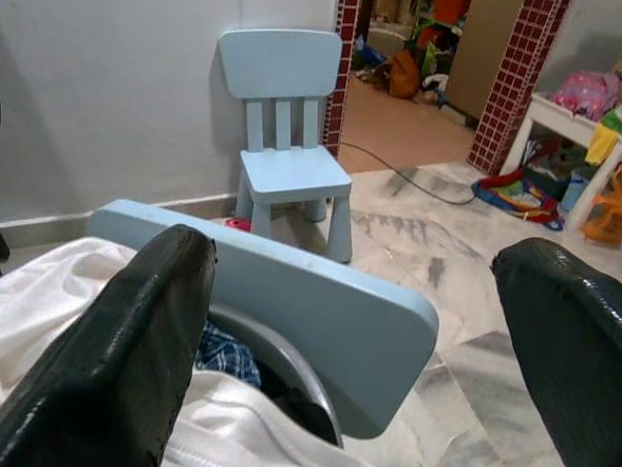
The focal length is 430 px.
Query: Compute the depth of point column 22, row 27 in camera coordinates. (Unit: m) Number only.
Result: 1.032
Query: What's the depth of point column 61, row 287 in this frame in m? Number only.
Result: 0.249
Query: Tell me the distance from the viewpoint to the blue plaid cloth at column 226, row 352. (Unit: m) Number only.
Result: 0.341
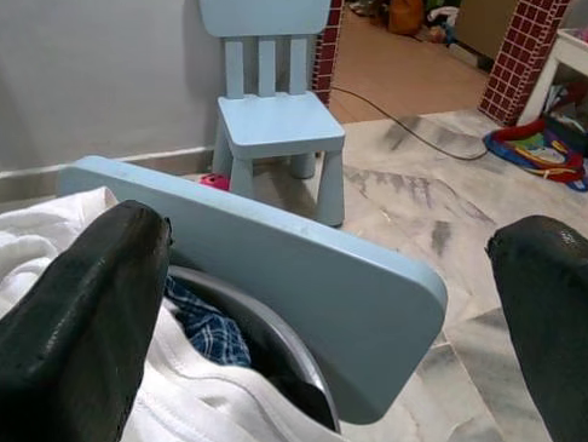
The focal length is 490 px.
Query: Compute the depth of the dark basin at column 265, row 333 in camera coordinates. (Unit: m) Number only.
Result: 0.380
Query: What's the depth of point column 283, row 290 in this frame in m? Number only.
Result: 0.400
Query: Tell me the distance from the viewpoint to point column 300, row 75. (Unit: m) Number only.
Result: 1.369
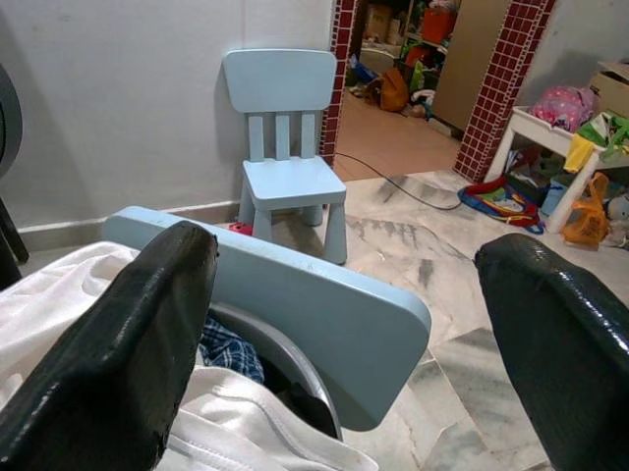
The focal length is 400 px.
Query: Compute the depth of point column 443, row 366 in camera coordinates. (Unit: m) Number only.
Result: 1.073
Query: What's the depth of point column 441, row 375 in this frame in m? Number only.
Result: 1.050
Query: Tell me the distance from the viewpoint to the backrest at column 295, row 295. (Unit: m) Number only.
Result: 0.375
